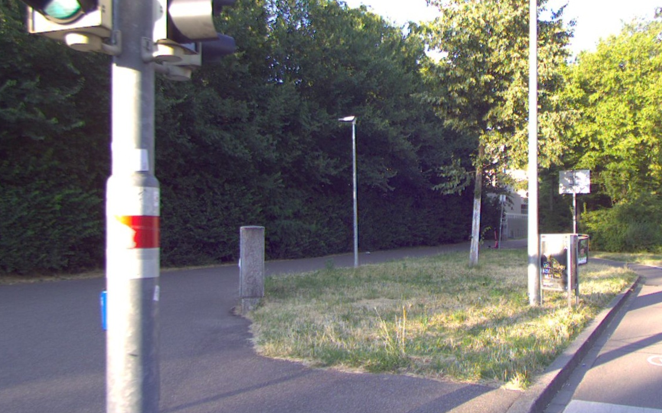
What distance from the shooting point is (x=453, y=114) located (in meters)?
17.5

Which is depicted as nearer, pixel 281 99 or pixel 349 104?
pixel 281 99

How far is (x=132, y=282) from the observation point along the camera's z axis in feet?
47.0

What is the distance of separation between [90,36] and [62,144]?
1327 centimetres

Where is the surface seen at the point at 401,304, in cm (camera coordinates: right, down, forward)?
(114, 151, 926)

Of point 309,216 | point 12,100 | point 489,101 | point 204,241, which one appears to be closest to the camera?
point 12,100

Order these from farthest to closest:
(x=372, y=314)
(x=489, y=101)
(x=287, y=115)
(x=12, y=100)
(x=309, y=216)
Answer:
(x=309, y=216) > (x=287, y=115) > (x=489, y=101) > (x=12, y=100) > (x=372, y=314)

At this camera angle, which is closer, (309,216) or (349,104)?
(309,216)

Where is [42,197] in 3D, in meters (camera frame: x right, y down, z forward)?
(-6.73, -0.19, 14.65)

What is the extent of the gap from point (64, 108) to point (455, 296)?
33.3ft

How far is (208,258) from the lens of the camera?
19894 mm

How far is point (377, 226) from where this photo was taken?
95.8 ft

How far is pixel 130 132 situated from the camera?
17.1 metres

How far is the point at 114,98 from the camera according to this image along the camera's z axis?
48.9 ft

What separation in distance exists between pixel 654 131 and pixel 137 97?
2668cm

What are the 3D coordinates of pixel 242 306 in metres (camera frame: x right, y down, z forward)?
(-1.39, 1.55, 9.59)

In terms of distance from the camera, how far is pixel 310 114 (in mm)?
23634

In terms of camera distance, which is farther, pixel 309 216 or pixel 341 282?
pixel 309 216

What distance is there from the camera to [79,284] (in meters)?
13.8

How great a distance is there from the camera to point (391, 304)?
9249mm

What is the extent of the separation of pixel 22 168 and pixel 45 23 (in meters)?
13.1

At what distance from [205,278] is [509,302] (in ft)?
27.2

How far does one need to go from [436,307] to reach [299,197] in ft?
47.5
